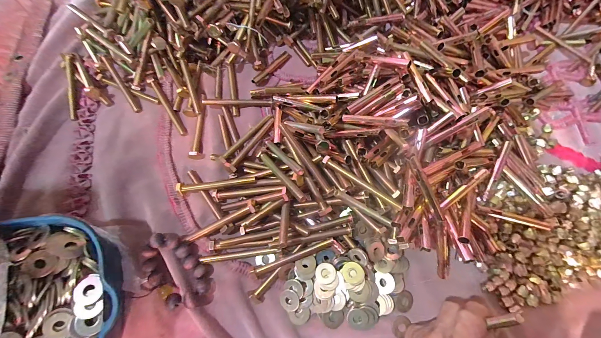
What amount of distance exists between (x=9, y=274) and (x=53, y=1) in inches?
18.81

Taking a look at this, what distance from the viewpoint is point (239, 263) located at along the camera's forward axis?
30.8 cm

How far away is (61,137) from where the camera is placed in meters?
0.356

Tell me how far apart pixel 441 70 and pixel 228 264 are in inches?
15.10

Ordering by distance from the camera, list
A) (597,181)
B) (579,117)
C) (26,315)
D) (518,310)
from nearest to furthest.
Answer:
(26,315) < (518,310) < (597,181) < (579,117)

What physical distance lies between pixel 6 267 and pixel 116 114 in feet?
0.736

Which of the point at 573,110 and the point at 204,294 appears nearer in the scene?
the point at 204,294

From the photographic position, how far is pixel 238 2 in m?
0.372

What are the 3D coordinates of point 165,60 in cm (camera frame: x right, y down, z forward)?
(-20.9, -16.7, 38.9)

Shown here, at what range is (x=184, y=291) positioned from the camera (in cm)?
29.0

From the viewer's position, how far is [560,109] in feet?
1.304

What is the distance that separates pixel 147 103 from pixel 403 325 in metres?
0.462

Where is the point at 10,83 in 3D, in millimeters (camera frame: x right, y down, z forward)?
(-438, -130, 381)

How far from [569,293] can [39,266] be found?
599 millimetres

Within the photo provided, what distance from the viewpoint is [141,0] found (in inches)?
12.81

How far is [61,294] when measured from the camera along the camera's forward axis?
0.807 ft

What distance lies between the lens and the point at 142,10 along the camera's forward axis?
0.330 meters

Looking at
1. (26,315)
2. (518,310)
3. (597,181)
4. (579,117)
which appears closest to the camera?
(26,315)

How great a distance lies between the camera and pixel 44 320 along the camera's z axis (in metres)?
0.237

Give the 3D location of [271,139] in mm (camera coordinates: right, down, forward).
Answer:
(-41, -43, 364)

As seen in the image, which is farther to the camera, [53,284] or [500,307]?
[500,307]

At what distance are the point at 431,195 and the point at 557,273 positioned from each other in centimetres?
20.7

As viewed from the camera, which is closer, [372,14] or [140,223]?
[140,223]
